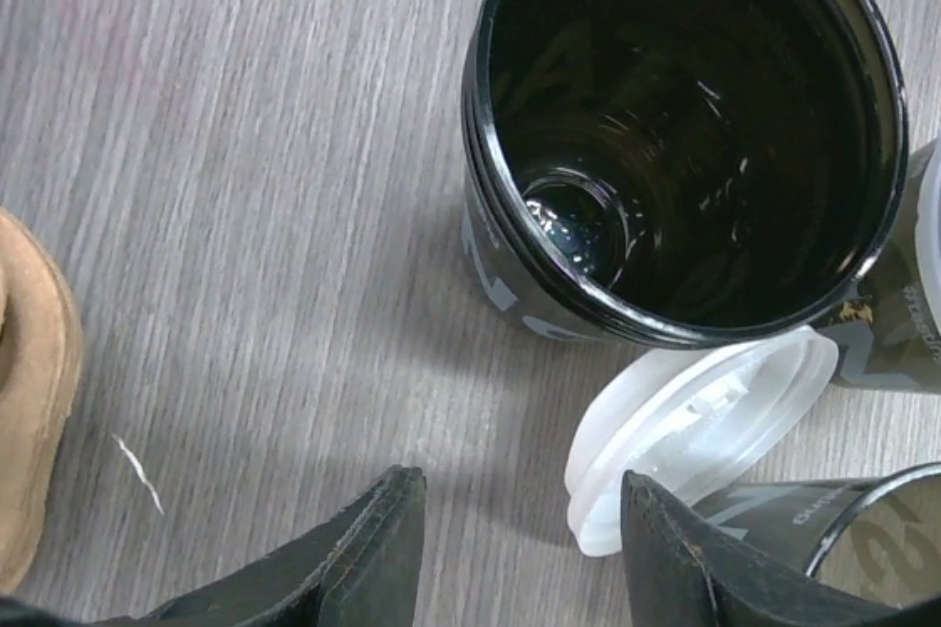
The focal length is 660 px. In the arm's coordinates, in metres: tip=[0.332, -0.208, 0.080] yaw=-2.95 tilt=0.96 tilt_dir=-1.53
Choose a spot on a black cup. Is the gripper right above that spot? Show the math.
Black cup: pixel (888, 540)
Going straight down, the gripper lands at: (479, 475)
Error right in the picture ≈ 0.123 m
Error up in the picture ≈ -0.020 m
Picture right, in the arm's axes = (cos(yaw), sin(yaw)) = (cos(-2.95), sin(-2.95)) = (-0.982, -0.190)
Picture up, in the arm's axes = (-sin(yaw), cos(yaw)) = (0.190, -0.982)
Move = error right × picture right + error up × picture up = 0.123 × (-0.982, -0.190) + (-0.020) × (0.190, -0.982) = (-0.125, -0.004) m
Target = tip + move = (0.332, -0.208) + (-0.125, -0.004) = (0.207, -0.212) m
Distance to move = √((-0.125)² + (-0.004)²) = 0.125 m
Lined up (within 0.02 m)? 0.125 ≥ 0.02, so no
